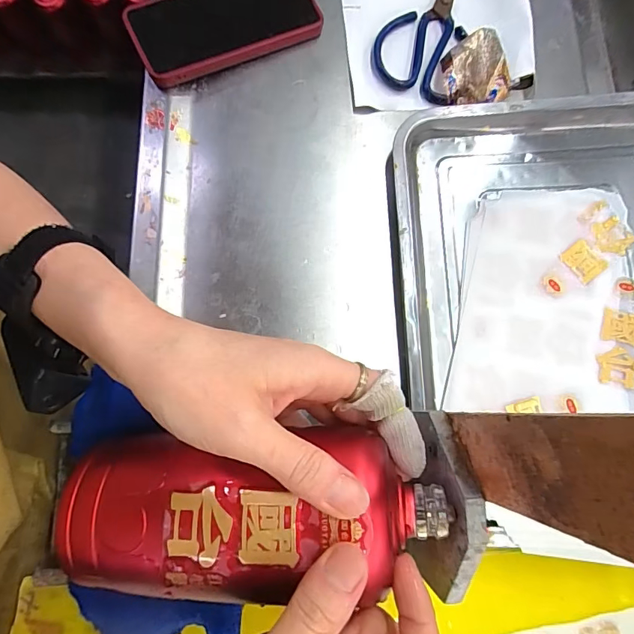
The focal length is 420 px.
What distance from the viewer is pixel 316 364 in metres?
0.198

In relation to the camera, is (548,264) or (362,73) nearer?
(548,264)

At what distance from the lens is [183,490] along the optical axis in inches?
7.82

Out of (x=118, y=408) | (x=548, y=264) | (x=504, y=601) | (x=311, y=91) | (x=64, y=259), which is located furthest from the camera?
(x=311, y=91)

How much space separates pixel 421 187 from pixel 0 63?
122.8cm

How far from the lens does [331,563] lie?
172 mm

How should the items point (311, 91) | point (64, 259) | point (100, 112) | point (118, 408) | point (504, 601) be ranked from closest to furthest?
1. point (64, 259)
2. point (118, 408)
3. point (504, 601)
4. point (311, 91)
5. point (100, 112)

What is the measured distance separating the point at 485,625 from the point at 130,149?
1241 mm

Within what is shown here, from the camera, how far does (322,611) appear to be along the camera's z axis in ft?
0.539

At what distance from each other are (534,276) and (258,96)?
0.288 meters

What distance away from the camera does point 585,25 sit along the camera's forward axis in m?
0.496

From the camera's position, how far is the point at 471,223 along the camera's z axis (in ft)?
1.185

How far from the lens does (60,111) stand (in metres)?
1.081

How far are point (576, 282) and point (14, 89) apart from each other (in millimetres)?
1319

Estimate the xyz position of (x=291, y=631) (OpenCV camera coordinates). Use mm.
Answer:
(-9, 119, 160)

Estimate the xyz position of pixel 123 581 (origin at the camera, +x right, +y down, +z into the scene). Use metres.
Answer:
(-0.096, 0.132, 0.211)

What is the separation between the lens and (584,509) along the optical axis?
0.435 ft

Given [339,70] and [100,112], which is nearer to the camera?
[339,70]

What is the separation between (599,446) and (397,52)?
0.396 meters

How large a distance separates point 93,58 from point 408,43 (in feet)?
3.210

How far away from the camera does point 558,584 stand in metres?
0.306

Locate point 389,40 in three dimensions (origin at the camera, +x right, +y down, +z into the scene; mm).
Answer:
(68, -262, 401)
